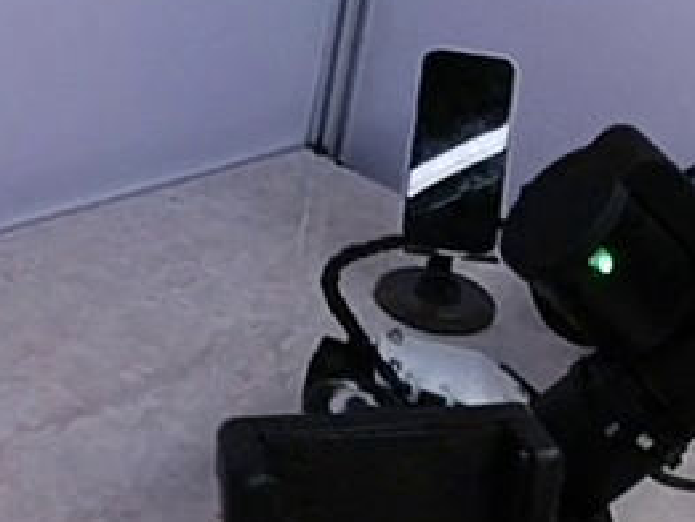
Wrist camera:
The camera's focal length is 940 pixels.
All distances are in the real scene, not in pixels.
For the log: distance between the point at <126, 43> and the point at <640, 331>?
0.570 meters

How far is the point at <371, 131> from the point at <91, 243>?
0.392 meters

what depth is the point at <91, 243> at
0.725 meters

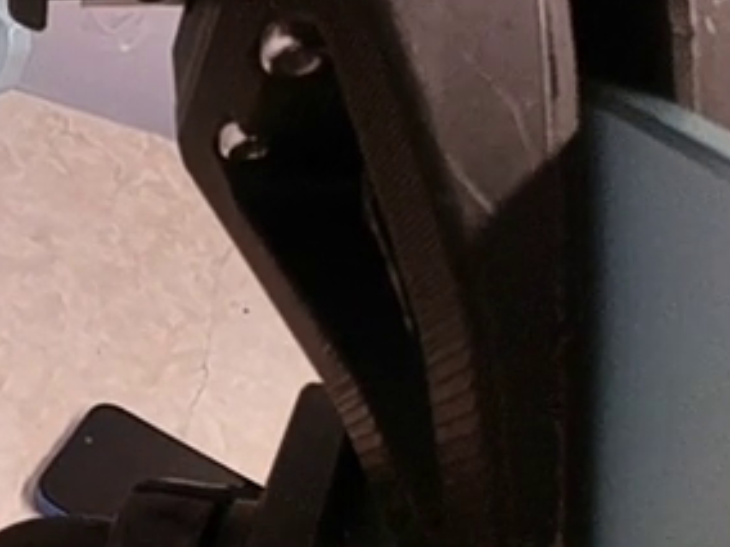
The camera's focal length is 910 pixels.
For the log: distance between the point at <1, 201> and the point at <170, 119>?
0.244 meters

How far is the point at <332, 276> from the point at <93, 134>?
0.549 meters

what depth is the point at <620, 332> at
0.072 meters

